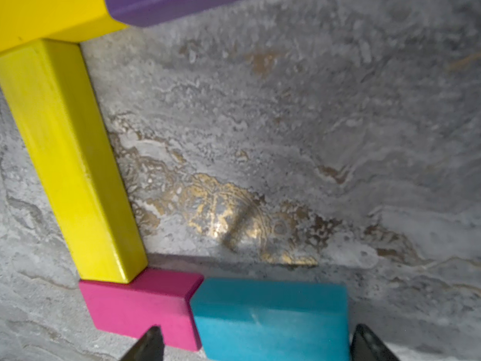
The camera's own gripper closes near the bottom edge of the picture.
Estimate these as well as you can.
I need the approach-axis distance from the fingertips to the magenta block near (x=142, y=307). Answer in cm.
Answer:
Around 1.9 cm to go.
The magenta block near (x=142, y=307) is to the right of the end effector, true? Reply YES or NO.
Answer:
NO
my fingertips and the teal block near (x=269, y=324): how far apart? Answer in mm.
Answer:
The teal block near (x=269, y=324) is 7 mm away.
